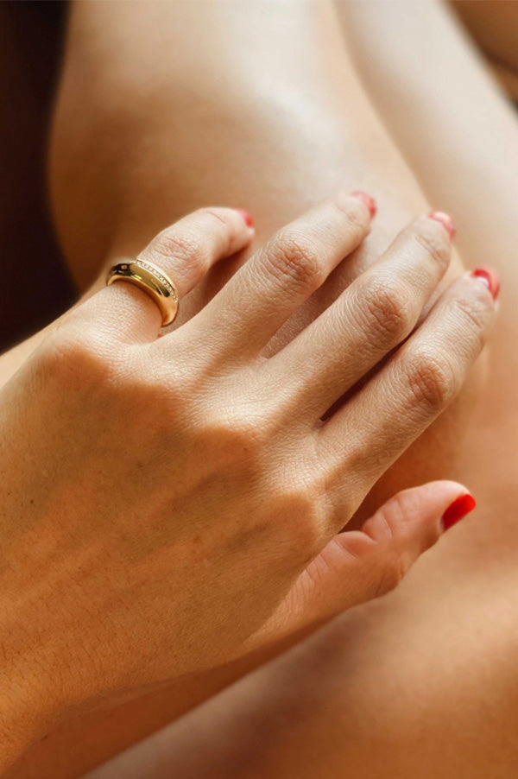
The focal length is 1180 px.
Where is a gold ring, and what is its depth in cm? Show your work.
Location: (148, 285)
Edges: (118, 262), (177, 307)
Size in the image = √((177 - 118)² + (307 - 262)²) = 74 px
Actual size ≈ 1.8 cm
Distance from the camera = focal length × actual size / size in the image = 1180 × 1.8 / 74 = 28.7 cm
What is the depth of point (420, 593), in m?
0.353
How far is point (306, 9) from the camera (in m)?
0.380
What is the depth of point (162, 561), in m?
0.285
